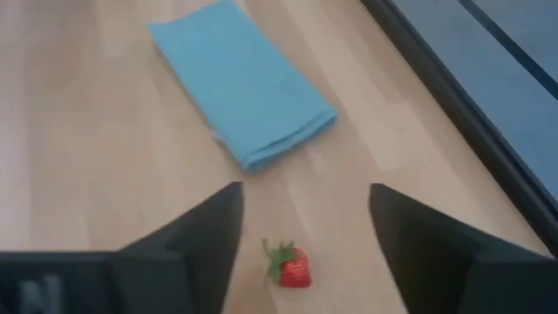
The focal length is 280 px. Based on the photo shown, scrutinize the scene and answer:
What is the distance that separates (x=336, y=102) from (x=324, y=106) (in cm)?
2.5

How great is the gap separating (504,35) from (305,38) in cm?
176.2

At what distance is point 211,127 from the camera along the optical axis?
29.9 centimetres

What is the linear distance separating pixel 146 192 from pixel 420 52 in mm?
333

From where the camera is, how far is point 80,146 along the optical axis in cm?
29.2

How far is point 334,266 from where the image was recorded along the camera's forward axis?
240 millimetres

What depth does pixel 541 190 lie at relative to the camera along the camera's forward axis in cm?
25.1

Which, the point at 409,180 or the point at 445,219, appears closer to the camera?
the point at 445,219

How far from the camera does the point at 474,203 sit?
0.858 feet

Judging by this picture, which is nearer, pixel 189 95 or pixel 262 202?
pixel 262 202

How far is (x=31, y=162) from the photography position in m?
0.28

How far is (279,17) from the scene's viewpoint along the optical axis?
36.7 centimetres

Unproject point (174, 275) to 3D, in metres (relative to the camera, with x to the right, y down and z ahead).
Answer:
(-0.022, 0.026, 0.060)

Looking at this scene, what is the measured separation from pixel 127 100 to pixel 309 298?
27.7cm

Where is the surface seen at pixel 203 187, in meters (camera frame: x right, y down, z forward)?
(-0.071, 0.030, 0.271)

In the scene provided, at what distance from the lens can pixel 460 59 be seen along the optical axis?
4.829ft

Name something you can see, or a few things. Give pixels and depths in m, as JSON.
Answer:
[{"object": "strawberry", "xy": [290, 267], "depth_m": 0.217}]

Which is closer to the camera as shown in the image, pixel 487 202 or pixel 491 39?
pixel 487 202
